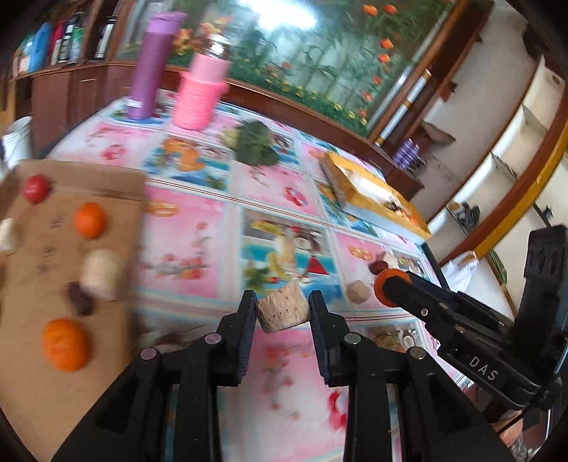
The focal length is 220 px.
Operator: Between the flowered tablecloth located at 199,227 and the brown cardboard tray located at 117,185, how far is it? No need to be exact. Write numbers in words.
Robot: four inches
Operator: How far is the orange located at 382,283 away from point 134,298? No need to be exact. Write numbers in words.
Robot: eight inches
Operator: I'm wondering how far point 147,150 is from point 457,172. No need to be exact. Write numbers in words.
Robot: seventy-three inches
